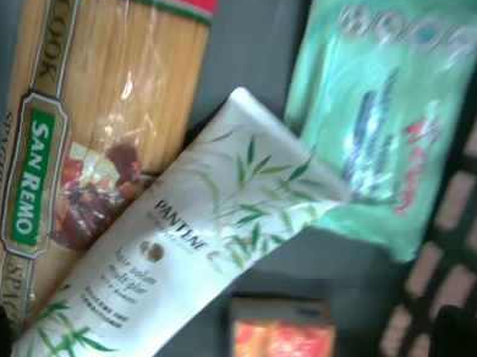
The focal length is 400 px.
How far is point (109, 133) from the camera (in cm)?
18.3
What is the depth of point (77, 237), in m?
0.20
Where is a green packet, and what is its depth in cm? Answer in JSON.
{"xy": [399, 20], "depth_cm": 17.3}
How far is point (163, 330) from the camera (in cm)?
17.8
